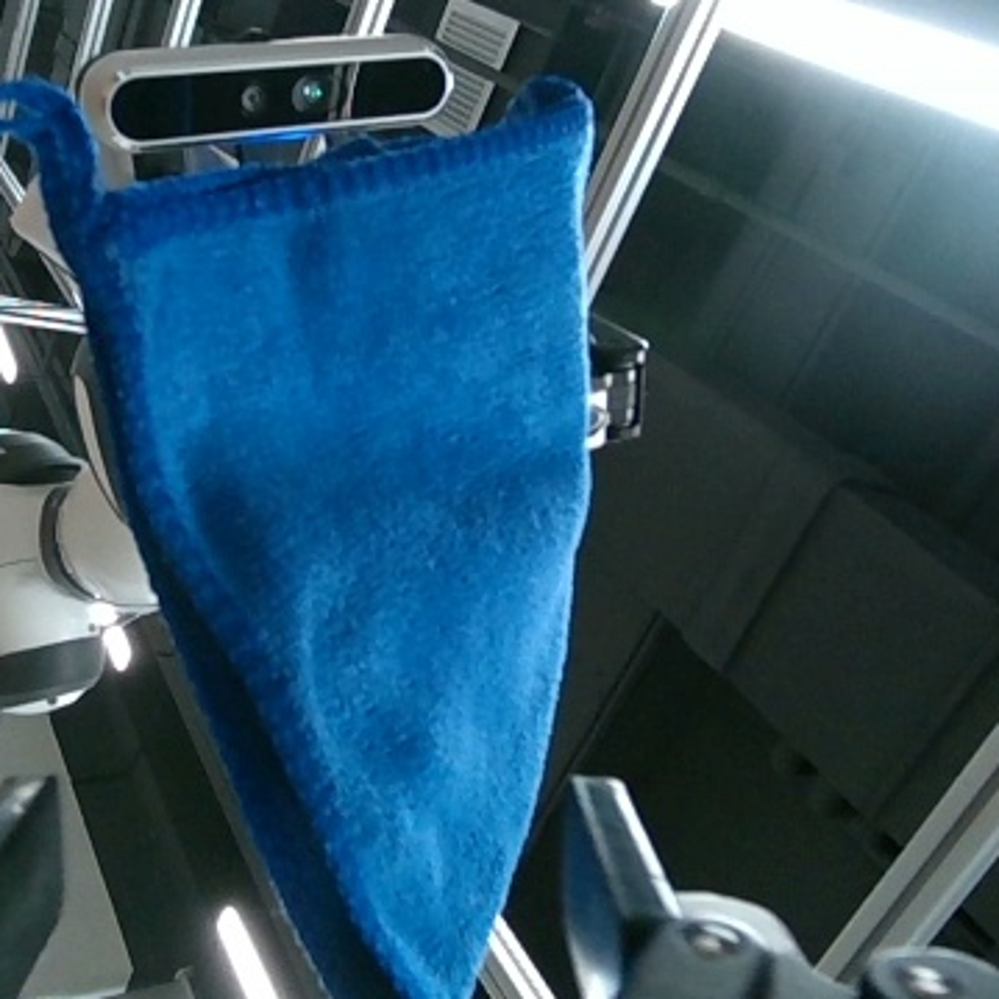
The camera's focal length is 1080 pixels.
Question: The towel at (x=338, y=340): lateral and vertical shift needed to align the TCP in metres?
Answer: 0.003 m right / 0.079 m up

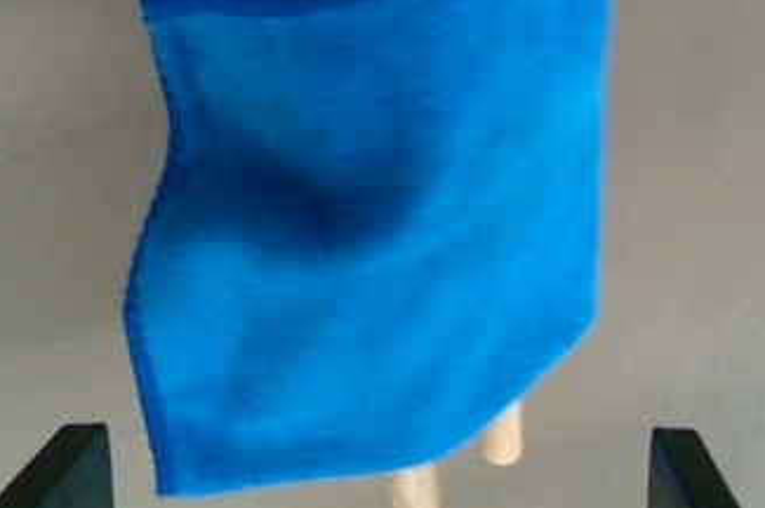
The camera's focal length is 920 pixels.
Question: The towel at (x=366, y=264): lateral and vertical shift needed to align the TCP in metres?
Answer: 0.006 m left / 0.030 m up

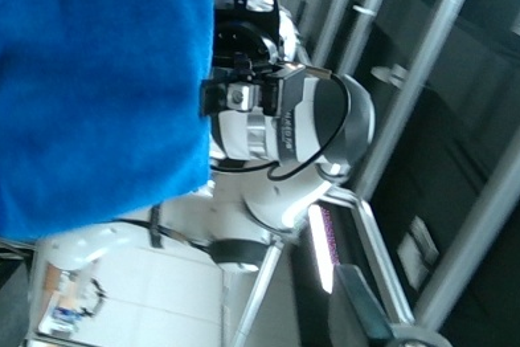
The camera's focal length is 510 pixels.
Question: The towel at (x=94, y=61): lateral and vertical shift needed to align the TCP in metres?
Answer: 0.033 m left / 0.074 m up

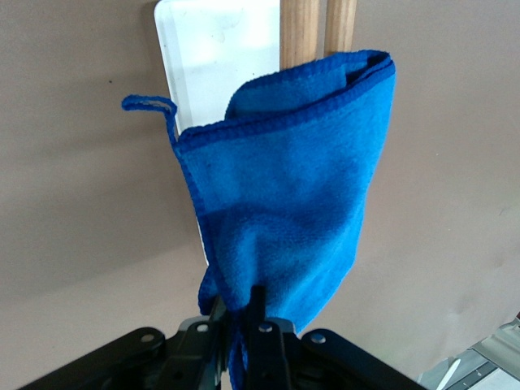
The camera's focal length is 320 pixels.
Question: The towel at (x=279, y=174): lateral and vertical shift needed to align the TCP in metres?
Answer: 0.018 m right / 0.075 m up

